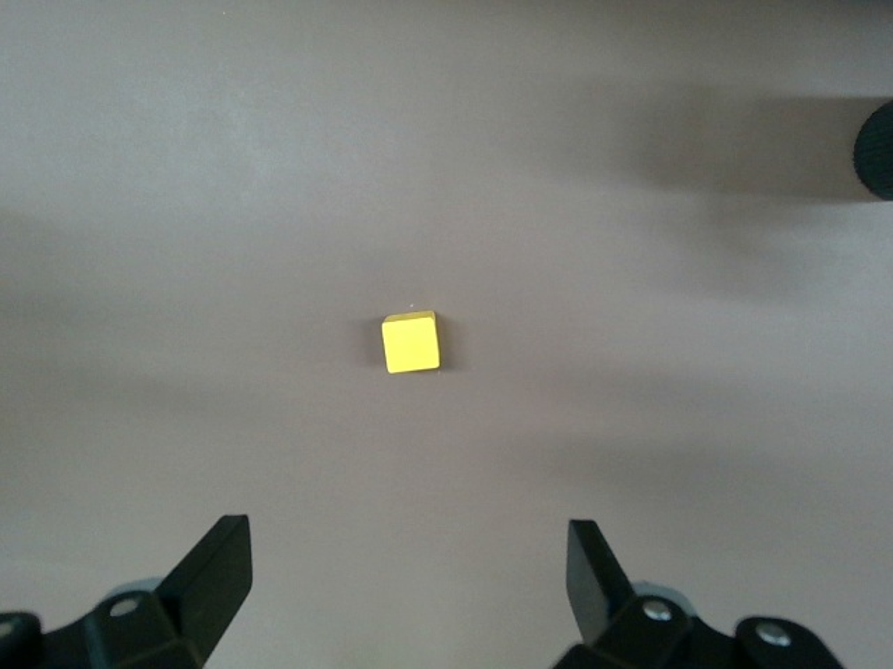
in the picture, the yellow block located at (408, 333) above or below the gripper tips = above
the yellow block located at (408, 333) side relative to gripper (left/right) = left
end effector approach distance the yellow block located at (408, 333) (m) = 0.35
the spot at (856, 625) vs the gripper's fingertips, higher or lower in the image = lower
